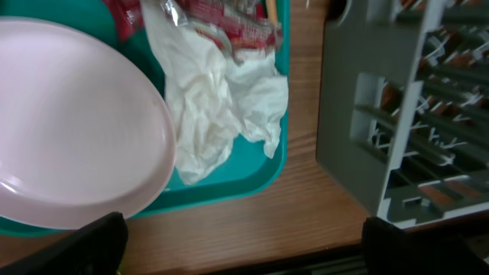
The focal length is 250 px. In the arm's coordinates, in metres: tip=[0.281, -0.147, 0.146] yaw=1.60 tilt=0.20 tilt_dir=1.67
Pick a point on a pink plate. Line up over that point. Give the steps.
Pink plate: at (87, 134)
Spot straight below the gripper: (215, 117)
Gap right in the image ≈ -0.112 m
Gap up in the image ≈ -0.021 m
Image right, in the arm's axes = (cos(yaw), sin(yaw)) = (cos(1.60), sin(1.60)) = (-0.029, 1.000)
Image up, in the arm's axes = (-sin(yaw), cos(yaw)) = (-1.000, -0.029)
Move = gap right × image right + gap up × image up = -0.112 × (-0.029, 1.000) + (-0.021) × (-1.000, -0.029) = (0.024, -0.111) m
Target = tip + move = (0.281, -0.147) + (0.024, -0.111) = (0.305, -0.258) m
Distance to move = √(0.024² + (-0.111)²) = 0.114 m
Lined up to begin with (within 0.02 m)? 0.114 ≥ 0.02, so no
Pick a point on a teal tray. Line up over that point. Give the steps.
Teal tray: at (248, 172)
Spot straight below the gripper: (215, 117)
Gap right in the image ≈ 0.038 m
Gap up in the image ≈ -0.082 m
Image right, in the arm's axes = (cos(yaw), sin(yaw)) = (cos(1.60), sin(1.60)) = (-0.029, 1.000)
Image up, in the arm's axes = (-sin(yaw), cos(yaw)) = (-1.000, -0.029)
Move = gap right × image right + gap up × image up = 0.038 × (-0.029, 1.000) + (-0.082) × (-1.000, -0.029) = (0.081, 0.040) m
Target = tip + move = (0.281, -0.147) + (0.081, 0.040) = (0.362, -0.107) m
Distance to move = √(0.081² + 0.040²) = 0.090 m
Lined up to begin with (within 0.02 m)? 0.090 ≥ 0.02, so no
